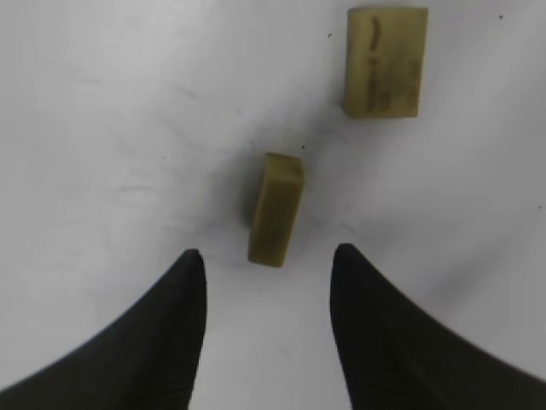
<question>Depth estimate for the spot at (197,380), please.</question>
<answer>roughly 189 mm</answer>
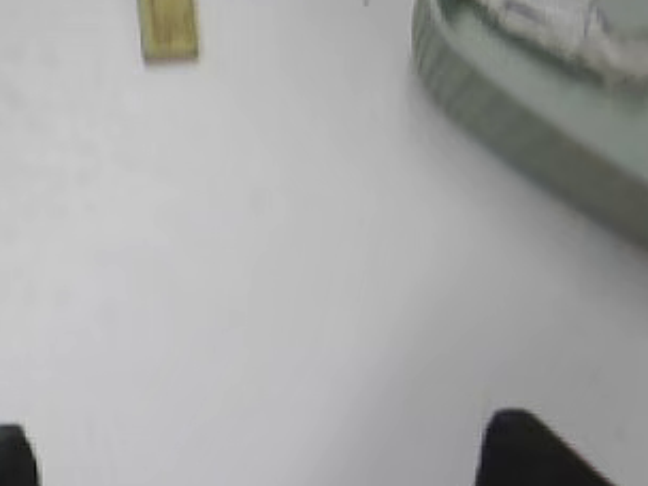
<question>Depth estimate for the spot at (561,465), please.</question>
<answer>roughly 105 mm</answer>
